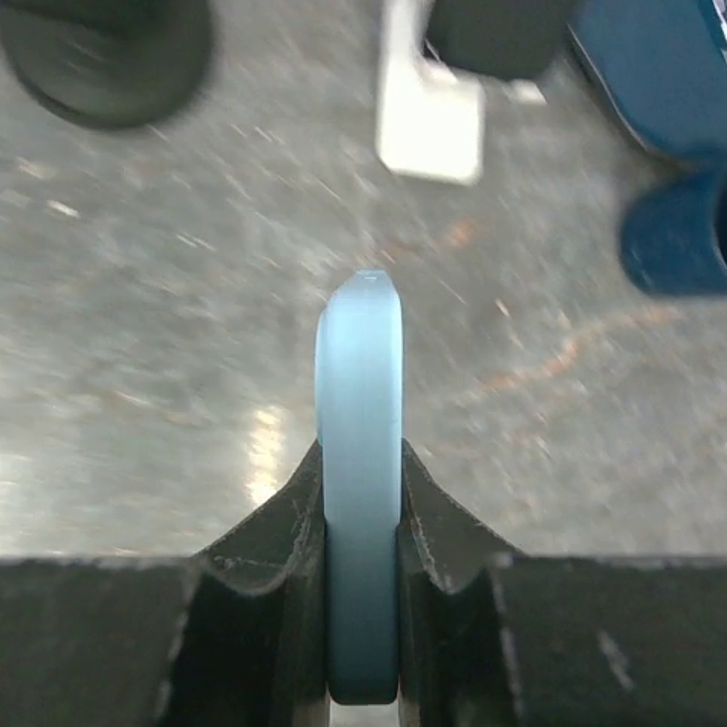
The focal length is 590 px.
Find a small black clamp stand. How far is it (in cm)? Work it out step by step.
Position in the image: (109, 64)
Opposite edges: (9, 64), (208, 64)
Size in pixels = 208 - 9 = 199 px
Actual size ≈ 9.7 cm
Depth = focal length * actual size / size in pixels = 590 * 9.7 / 199 = 28.8 cm
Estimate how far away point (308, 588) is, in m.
0.072
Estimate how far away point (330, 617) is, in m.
0.091
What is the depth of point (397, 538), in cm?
8.4
